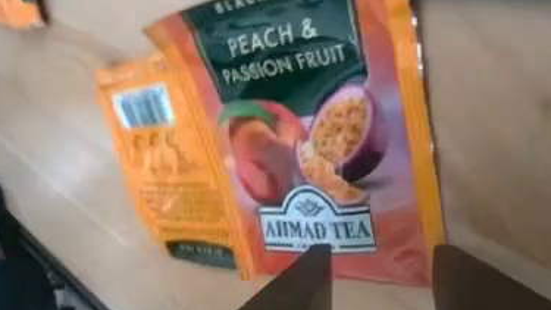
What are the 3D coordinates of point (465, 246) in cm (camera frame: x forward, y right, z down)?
(10.0, 4.2, 2.0)

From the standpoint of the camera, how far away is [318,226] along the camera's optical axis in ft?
0.424

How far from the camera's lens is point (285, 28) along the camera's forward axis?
11.6 cm

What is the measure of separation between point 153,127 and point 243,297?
67 mm

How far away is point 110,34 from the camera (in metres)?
0.180

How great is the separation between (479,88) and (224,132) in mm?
78

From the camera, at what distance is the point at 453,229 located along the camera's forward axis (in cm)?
10.1

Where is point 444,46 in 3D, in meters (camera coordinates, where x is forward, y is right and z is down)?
(0.092, 0.033, -0.022)

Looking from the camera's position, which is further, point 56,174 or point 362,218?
point 56,174

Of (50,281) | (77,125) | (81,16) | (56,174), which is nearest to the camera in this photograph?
(81,16)

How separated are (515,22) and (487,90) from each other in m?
0.013

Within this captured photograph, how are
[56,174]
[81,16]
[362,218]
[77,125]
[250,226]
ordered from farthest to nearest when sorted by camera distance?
[56,174] → [77,125] → [81,16] → [250,226] → [362,218]

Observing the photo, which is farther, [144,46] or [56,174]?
[56,174]

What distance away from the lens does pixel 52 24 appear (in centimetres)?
21.0

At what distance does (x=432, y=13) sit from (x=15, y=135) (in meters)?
0.260

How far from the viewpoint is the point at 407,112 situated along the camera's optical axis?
0.100 metres

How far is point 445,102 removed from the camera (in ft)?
0.310

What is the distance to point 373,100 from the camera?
105mm

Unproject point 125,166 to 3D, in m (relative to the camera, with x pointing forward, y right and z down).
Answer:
(0.193, -0.056, 0.005)

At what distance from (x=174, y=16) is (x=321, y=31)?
2.18 inches

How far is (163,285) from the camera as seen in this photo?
213mm

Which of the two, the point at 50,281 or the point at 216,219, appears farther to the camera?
the point at 50,281

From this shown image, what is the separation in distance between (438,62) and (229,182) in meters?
0.079
